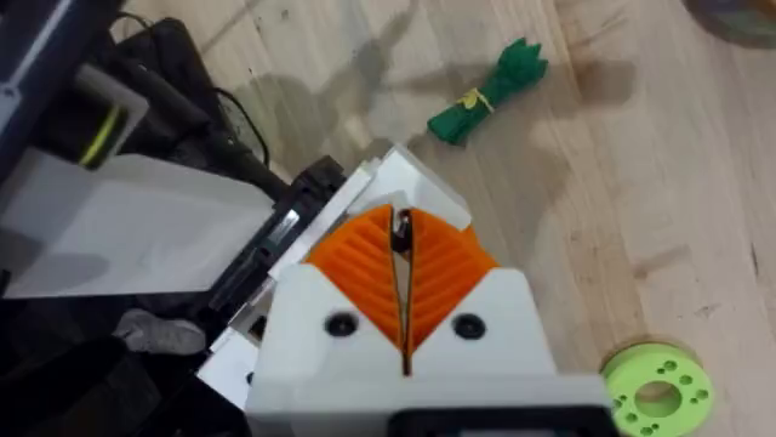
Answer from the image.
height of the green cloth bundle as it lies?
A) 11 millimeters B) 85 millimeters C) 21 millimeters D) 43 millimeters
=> C) 21 millimeters
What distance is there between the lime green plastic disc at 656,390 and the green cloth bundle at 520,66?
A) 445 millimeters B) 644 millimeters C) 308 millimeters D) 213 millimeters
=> C) 308 millimeters
